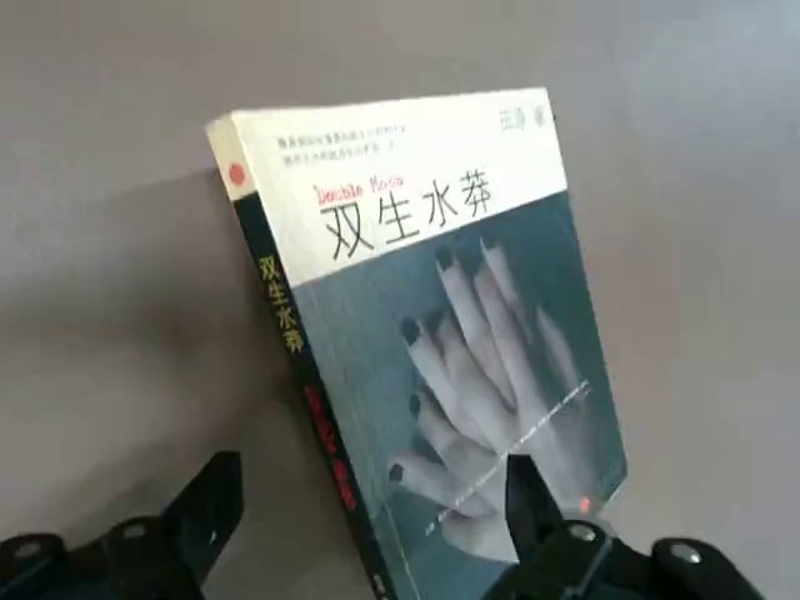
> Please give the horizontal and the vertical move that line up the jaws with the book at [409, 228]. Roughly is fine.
10 millimetres right and 76 millimetres up.
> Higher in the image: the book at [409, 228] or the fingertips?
The book at [409, 228].
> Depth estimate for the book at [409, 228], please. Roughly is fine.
Roughly 171 millimetres.
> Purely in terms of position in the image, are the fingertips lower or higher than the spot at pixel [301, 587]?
Higher.
